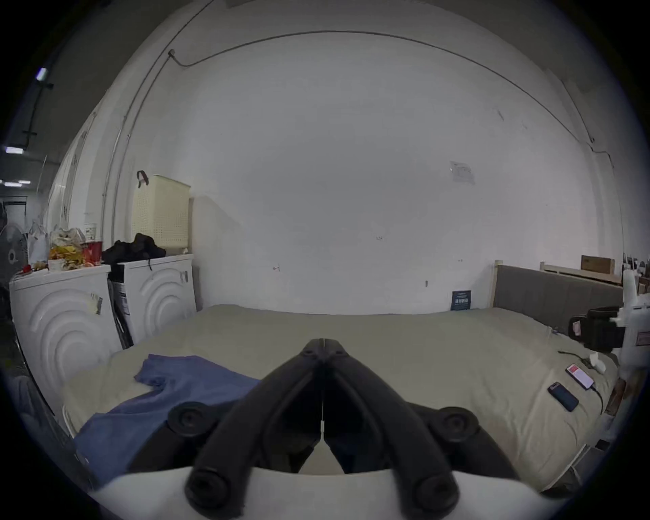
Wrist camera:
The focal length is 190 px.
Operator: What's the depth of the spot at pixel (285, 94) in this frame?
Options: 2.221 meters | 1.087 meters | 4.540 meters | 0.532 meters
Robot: 1.087 meters
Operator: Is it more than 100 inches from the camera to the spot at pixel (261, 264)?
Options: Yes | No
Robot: No
